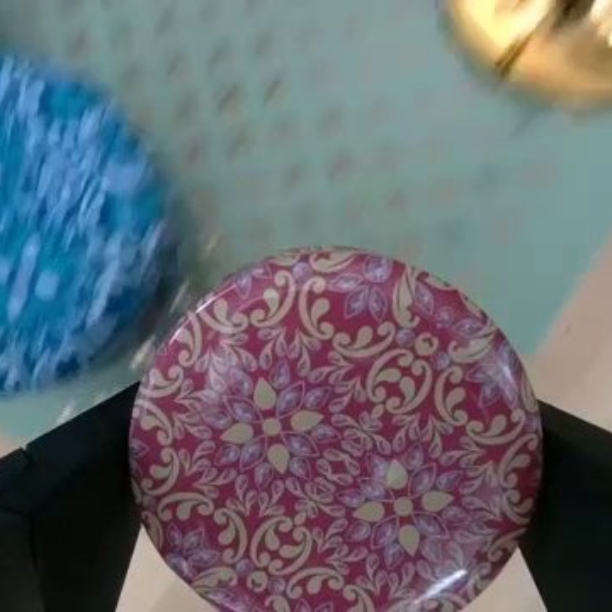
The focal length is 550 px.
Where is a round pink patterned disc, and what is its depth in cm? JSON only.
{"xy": [335, 430], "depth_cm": 8.3}
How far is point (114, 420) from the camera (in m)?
0.086
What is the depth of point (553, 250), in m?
0.135
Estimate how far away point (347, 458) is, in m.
0.083
